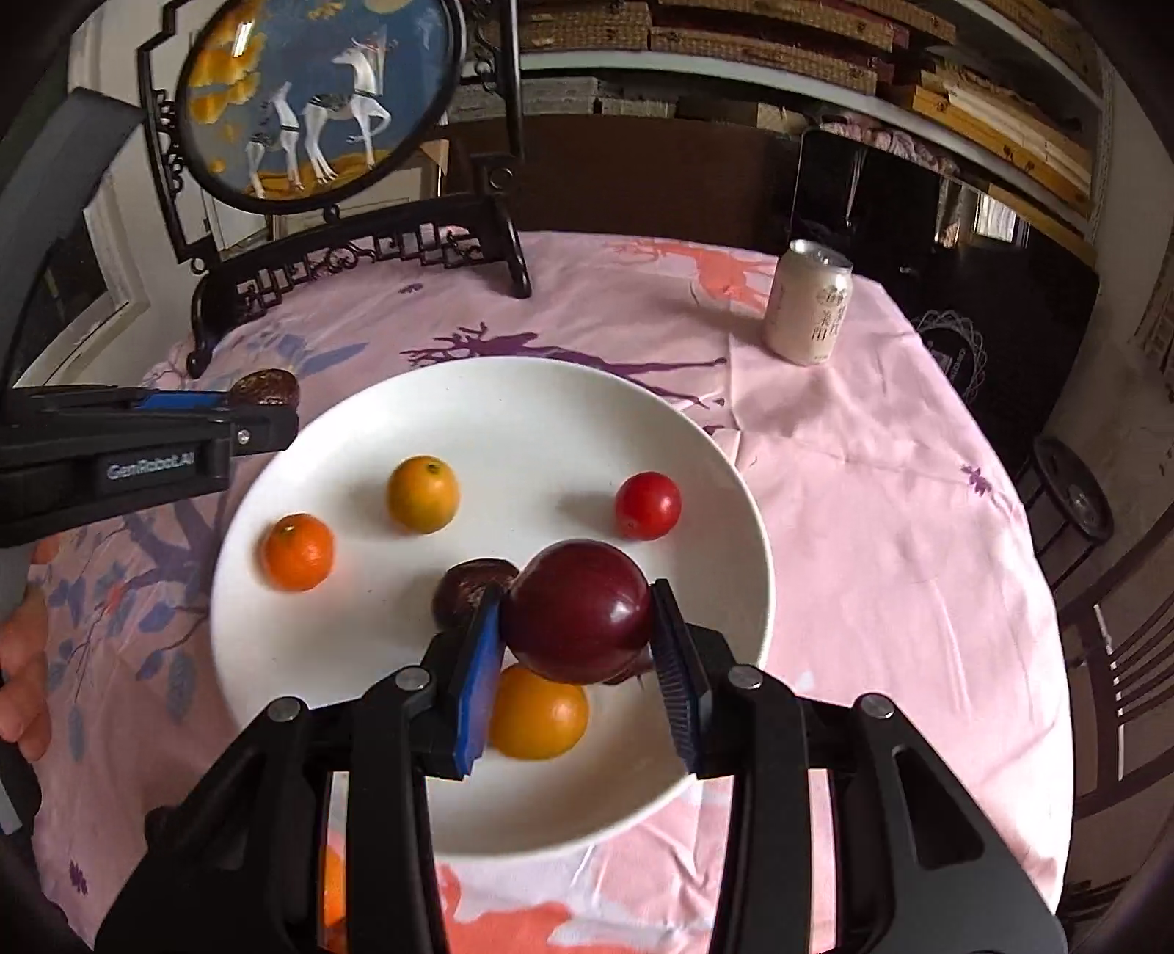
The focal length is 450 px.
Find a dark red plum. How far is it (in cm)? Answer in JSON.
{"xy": [577, 609], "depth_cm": 10.4}
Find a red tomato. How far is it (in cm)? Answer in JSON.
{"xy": [646, 505], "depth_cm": 19.7}
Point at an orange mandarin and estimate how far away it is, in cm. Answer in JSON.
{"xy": [299, 551], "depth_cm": 17.3}
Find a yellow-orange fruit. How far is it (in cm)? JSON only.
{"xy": [424, 494], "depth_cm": 19.3}
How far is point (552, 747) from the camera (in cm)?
13.0
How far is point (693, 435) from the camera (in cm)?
22.3
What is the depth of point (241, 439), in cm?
12.3
